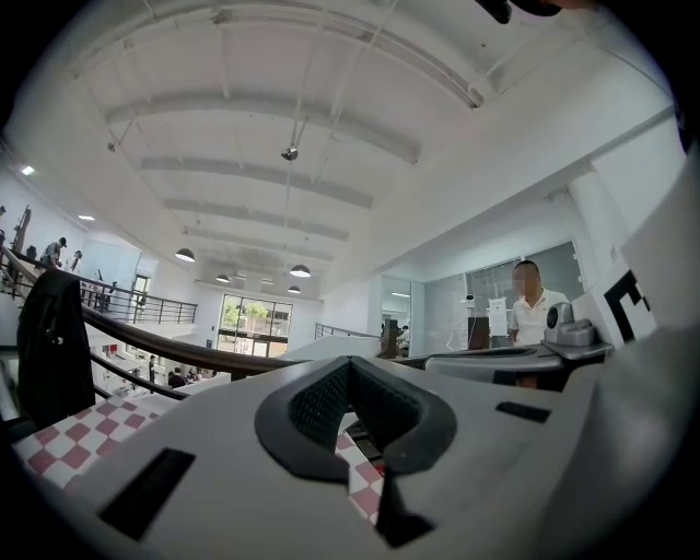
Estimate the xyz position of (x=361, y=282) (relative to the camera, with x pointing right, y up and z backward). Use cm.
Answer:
(29.2, -9.5, -390.5)

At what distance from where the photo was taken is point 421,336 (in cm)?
388.3

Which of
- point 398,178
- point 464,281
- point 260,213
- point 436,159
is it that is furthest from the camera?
point 260,213

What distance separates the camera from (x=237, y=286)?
5714 mm

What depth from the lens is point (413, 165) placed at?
216.3cm

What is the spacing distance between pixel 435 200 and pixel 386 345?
2.021 meters

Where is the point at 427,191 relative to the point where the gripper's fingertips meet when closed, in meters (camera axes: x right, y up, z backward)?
(1.002, 1.183, -1.774)

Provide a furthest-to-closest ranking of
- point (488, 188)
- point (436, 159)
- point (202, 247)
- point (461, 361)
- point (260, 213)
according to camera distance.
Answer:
point (202, 247), point (260, 213), point (436, 159), point (488, 188), point (461, 361)

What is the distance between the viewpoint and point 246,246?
16.133ft

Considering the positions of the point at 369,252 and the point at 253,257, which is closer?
the point at 369,252

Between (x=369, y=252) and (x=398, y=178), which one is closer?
(x=398, y=178)

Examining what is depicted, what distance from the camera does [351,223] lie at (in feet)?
13.807

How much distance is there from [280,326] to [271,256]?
8.659ft

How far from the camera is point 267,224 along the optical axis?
13.323 ft

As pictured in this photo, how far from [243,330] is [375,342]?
546.7cm

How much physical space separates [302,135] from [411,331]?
454.5 cm

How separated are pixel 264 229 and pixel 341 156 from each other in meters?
3.089

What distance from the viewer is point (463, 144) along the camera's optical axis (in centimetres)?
132.8

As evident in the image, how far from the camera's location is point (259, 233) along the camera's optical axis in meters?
4.557

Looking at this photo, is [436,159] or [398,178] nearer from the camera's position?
[436,159]

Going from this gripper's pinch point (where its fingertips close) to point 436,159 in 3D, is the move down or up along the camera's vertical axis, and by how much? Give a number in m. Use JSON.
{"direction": "up", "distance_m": 1.624}

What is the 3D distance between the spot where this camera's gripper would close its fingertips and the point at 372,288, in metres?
3.511

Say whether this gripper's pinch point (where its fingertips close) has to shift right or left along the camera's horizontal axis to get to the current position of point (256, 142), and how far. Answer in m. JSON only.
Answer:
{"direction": "left", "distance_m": 1.535}

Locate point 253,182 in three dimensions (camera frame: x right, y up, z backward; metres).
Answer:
(-1.990, 2.010, -2.858)

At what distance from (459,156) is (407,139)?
35.37 inches

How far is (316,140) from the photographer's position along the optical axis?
6.804ft

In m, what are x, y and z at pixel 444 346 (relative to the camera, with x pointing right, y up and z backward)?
(2.199, -1.559, -3.346)
